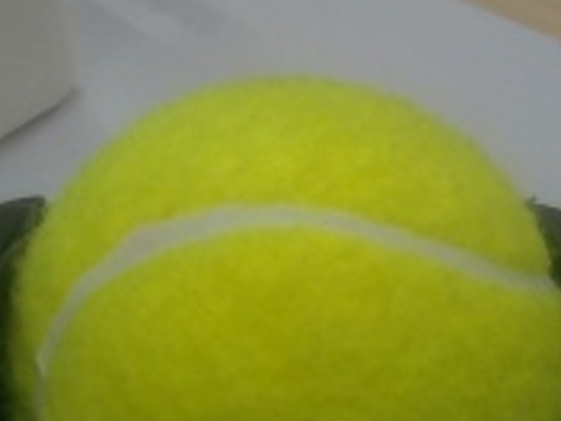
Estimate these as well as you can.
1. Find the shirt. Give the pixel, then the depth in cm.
I don't see any shirt in this image.
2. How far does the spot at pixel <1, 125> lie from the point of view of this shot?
It's 22.8 cm away.
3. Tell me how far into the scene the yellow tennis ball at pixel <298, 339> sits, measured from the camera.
It's about 5.0 cm away.
